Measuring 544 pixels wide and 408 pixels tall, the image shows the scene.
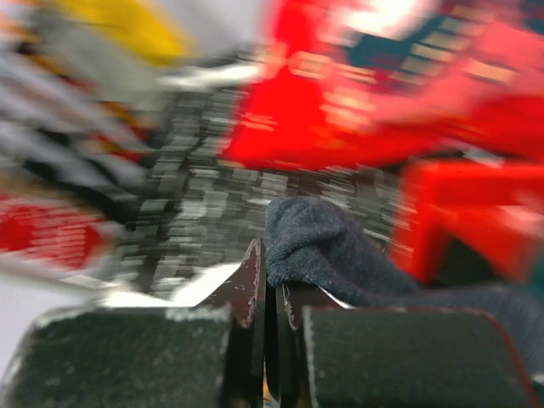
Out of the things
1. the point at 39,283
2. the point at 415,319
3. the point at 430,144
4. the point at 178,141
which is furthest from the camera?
the point at 178,141

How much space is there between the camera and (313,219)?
134mm

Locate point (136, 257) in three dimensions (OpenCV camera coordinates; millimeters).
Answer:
(-277, 99, 662)

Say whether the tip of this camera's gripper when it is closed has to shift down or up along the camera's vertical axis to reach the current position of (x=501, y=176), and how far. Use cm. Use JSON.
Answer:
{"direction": "up", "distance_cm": 5.0}

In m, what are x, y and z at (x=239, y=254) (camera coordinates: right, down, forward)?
(-0.057, 0.075, 0.531)

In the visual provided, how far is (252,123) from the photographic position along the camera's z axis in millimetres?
467

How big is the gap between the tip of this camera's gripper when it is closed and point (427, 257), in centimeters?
26.7

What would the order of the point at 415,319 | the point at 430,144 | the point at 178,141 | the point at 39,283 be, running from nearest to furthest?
the point at 415,319 → the point at 430,144 → the point at 39,283 → the point at 178,141

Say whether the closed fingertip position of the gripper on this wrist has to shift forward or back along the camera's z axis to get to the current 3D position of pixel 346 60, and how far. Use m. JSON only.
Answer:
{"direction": "forward", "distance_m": 0.230}

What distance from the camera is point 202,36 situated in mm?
762

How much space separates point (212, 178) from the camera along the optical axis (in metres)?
0.63

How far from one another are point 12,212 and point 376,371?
2.128ft

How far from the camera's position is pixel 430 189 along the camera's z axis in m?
0.37

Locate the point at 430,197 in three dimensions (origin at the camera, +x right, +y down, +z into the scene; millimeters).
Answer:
(180, -12, 384)

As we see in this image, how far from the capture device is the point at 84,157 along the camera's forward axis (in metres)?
0.71

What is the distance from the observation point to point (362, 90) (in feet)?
1.24

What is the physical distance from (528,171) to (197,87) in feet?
2.25

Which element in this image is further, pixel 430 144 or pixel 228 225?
pixel 228 225

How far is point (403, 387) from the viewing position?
0.03m

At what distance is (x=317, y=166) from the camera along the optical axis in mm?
509

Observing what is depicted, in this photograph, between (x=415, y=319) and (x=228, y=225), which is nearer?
(x=415, y=319)

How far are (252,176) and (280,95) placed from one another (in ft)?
0.59

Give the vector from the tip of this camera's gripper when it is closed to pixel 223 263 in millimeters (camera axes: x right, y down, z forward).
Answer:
(-83, 72, 391)

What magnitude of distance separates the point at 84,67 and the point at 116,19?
11.5cm

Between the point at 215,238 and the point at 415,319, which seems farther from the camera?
the point at 215,238

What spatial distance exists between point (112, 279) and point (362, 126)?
0.57m

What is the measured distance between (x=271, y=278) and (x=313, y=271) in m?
0.01
